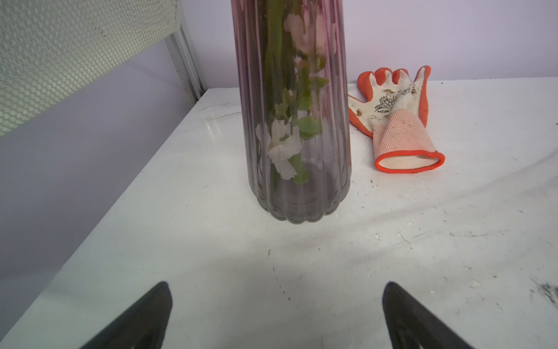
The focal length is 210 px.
farthest of the spot at pixel x=164, y=75 and the spot at pixel x=269, y=299: the spot at pixel x=164, y=75
closer to camera (the spot at pixel x=199, y=25 vs the spot at pixel x=210, y=255): the spot at pixel x=210, y=255
sensor-to-spot at pixel x=464, y=108 distance: 11.7 inches
closer to camera (the spot at pixel x=58, y=240 vs the spot at pixel x=364, y=328): the spot at pixel x=364, y=328
